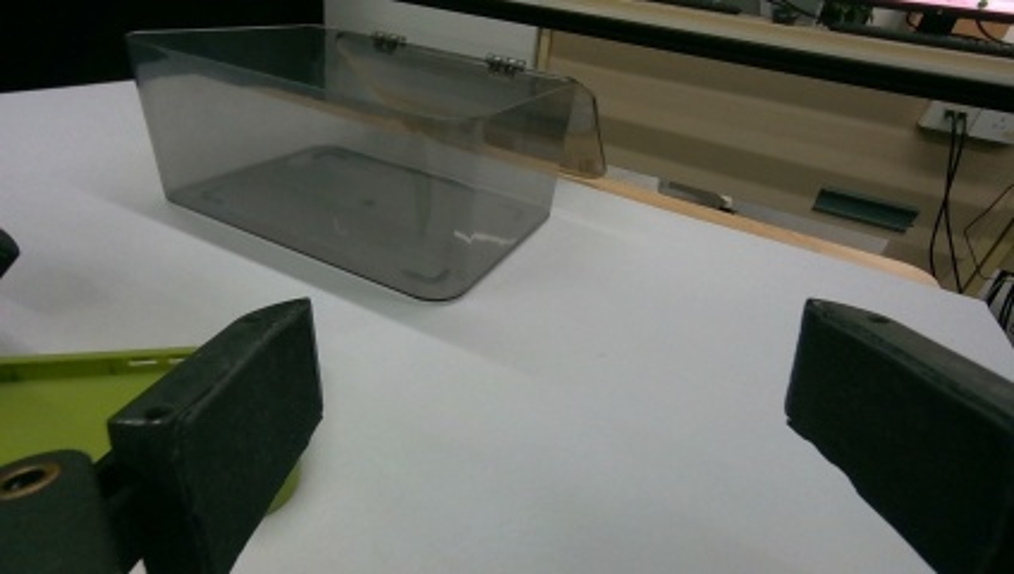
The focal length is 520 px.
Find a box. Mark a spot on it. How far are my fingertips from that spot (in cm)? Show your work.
Where the fingertips would meet: at (547, 316), depth ≈ 11.2 cm
Box: at (374, 149), depth ≈ 24.5 cm
Ahead = object depth - fingertip depth = 24.5 - 11.2 = 13.3 cm
Right of the fingertips ≈ -7.1 cm
Down from the fingertips ≈ -7.1 cm
Straight-line distance = √(ahead² + right² + down²) = √(13.3² + (-7.1)² + (-7.1)²) = 16.7 cm
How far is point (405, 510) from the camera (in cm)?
17.1
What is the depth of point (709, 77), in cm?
126.7
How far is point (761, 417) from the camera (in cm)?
23.1
